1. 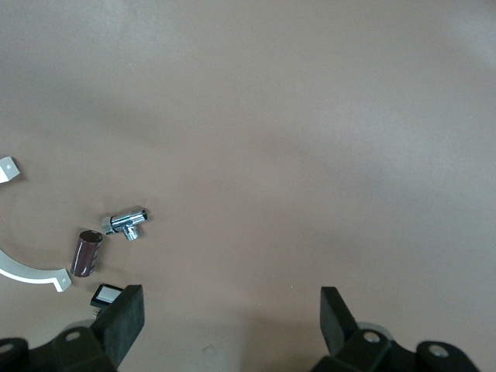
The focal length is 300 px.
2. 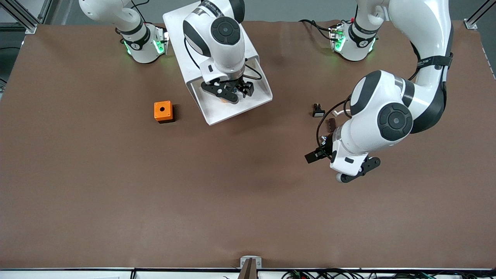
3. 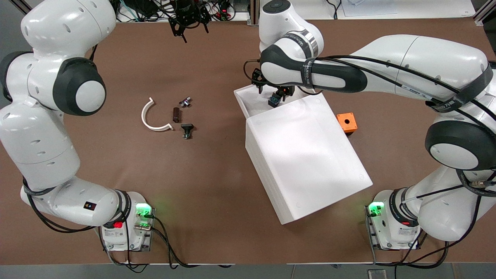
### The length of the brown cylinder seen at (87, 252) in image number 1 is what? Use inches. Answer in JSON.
{"value_in": 2.7}

